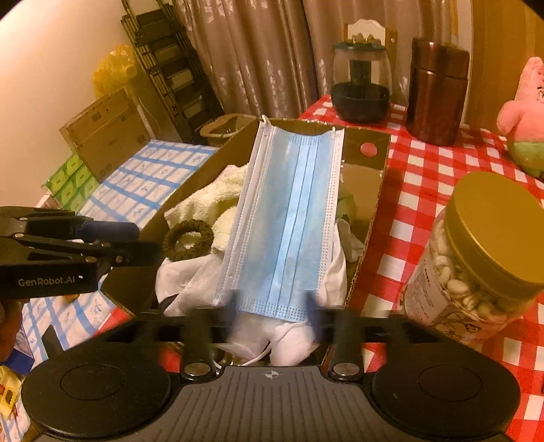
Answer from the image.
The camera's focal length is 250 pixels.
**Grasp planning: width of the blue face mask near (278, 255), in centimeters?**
Around 7.9cm, I'd say.

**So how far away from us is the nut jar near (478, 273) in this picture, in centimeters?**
Roughly 9.9cm from the viewpoint.

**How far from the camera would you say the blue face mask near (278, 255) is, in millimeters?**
Estimated at 214mm.

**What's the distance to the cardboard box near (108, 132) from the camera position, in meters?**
That's 1.072m.

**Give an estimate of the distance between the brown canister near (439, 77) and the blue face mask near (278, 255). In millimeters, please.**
It comes to 388mm.

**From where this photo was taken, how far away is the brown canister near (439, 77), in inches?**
About 11.2in from the camera.

